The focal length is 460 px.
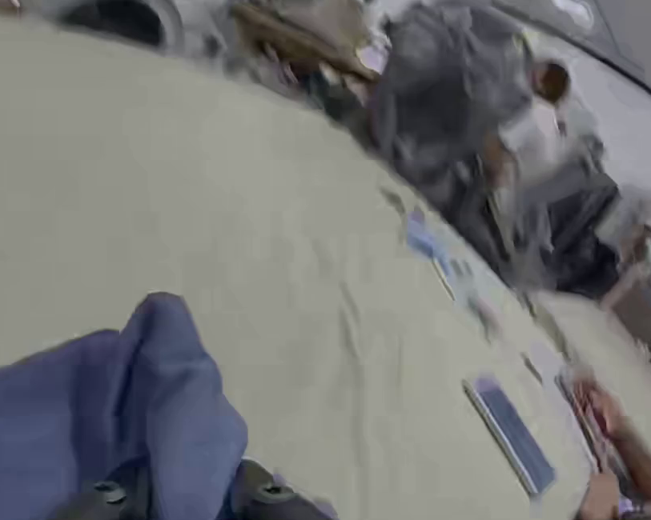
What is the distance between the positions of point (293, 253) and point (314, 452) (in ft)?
0.73

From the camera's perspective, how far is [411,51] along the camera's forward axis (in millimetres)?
1285

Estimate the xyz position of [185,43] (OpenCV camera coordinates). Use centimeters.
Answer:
(-39.9, -67.9, 126.7)

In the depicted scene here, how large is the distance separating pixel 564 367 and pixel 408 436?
1.733 feet

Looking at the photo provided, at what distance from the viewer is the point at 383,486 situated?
287 mm

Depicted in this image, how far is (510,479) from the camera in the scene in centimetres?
38.9

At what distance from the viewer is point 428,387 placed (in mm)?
416

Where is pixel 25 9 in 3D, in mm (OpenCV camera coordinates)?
(-759, -705, 920)

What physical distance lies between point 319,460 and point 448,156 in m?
1.16

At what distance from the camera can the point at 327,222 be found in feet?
1.85

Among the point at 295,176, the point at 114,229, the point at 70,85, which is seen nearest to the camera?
the point at 114,229

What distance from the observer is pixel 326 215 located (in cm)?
58.0

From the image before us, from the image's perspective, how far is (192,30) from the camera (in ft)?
4.09

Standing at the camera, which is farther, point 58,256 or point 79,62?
point 79,62

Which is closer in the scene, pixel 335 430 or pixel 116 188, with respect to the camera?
pixel 335 430

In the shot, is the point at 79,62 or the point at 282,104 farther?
the point at 282,104

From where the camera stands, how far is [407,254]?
0.65 meters

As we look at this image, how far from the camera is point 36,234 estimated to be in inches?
10.24

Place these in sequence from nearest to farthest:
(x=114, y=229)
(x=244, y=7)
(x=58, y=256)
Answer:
(x=58, y=256)
(x=114, y=229)
(x=244, y=7)

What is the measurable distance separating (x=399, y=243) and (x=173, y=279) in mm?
412

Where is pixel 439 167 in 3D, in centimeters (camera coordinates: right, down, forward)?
(33.3, -25.7, 128.7)

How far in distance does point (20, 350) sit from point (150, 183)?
0.785ft

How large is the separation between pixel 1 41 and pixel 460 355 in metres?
0.74
